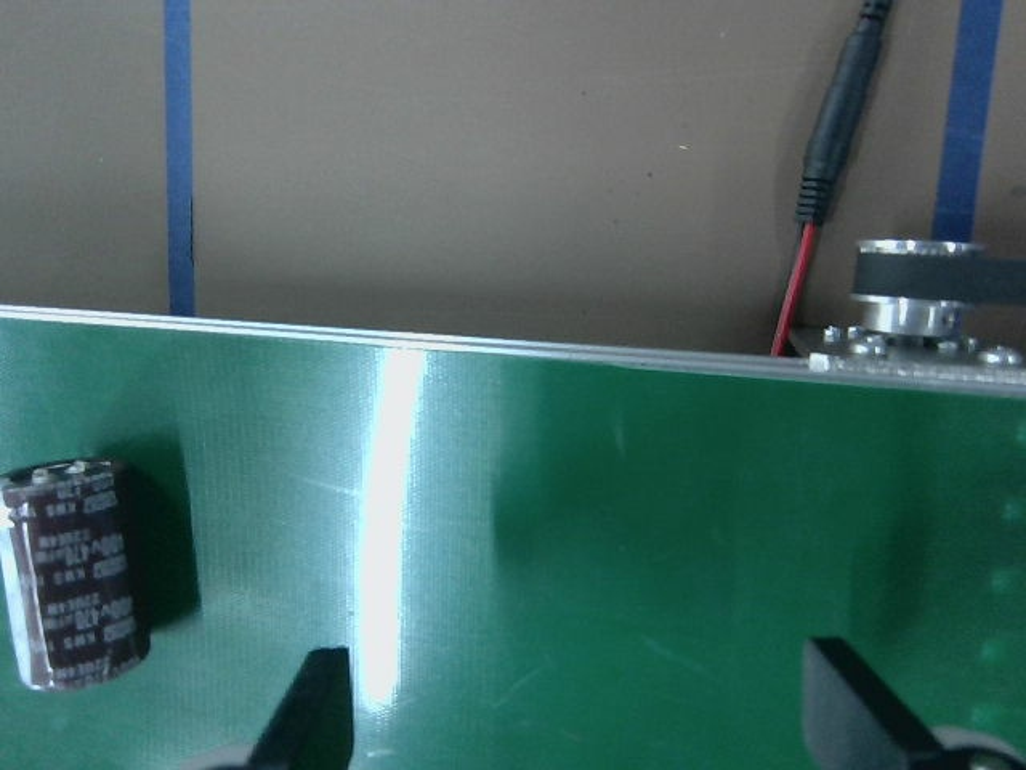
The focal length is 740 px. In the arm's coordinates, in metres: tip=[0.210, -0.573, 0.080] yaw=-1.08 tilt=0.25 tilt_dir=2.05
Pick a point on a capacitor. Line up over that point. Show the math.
Capacitor: at (77, 570)
Spot straight below the gripper: (587, 622)
Gap right in the image ≈ -0.124 m
Gap up in the image ≈ 0.013 m
Image right, in the arm's axes = (cos(yaw), sin(yaw)) = (cos(-1.08), sin(-1.08)) = (0.471, -0.882)
Image up, in the arm's axes = (-sin(yaw), cos(yaw)) = (0.882, 0.471)
Move = gap right × image right + gap up × image up = -0.124 × (0.471, -0.882) + 0.013 × (0.882, 0.471) = (-0.047, 0.115) m
Target = tip + move = (0.210, -0.573) + (-0.047, 0.115) = (0.163, -0.458) m
Distance to move = √((-0.047)² + 0.115²) = 0.124 m
Already lined up (within 0.02 m)? 0.124 ≥ 0.02, so no
